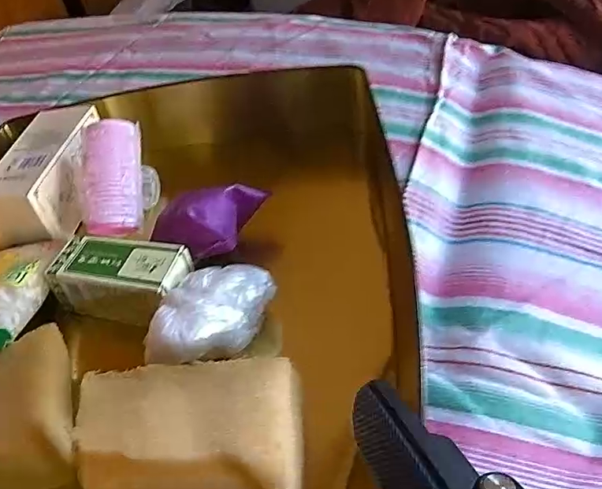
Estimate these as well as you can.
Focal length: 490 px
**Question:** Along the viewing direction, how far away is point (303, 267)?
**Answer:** About 25.5 centimetres.

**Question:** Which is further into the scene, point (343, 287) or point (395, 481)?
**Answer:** Point (343, 287).

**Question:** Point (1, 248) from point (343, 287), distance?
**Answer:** About 21.2 centimetres.

